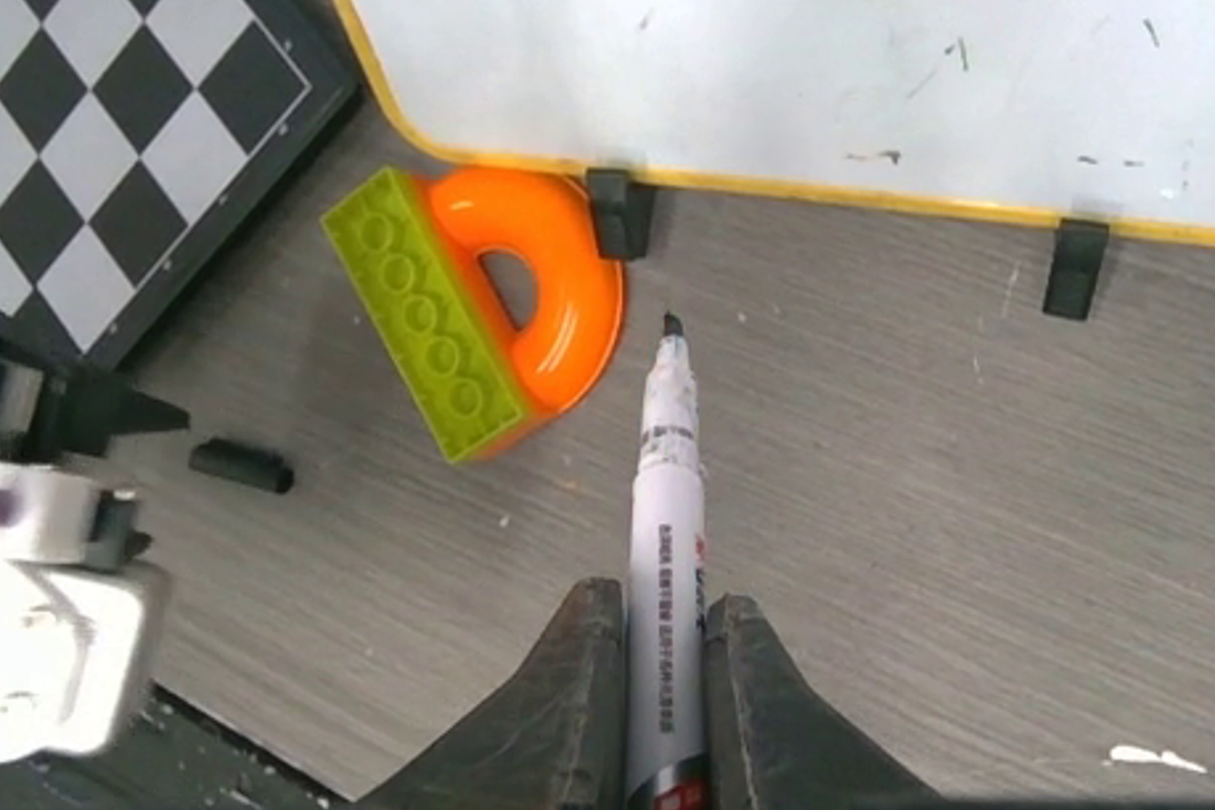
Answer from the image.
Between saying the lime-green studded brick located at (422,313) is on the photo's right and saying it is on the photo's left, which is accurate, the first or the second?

the second

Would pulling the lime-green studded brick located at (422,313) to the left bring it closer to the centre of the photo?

no

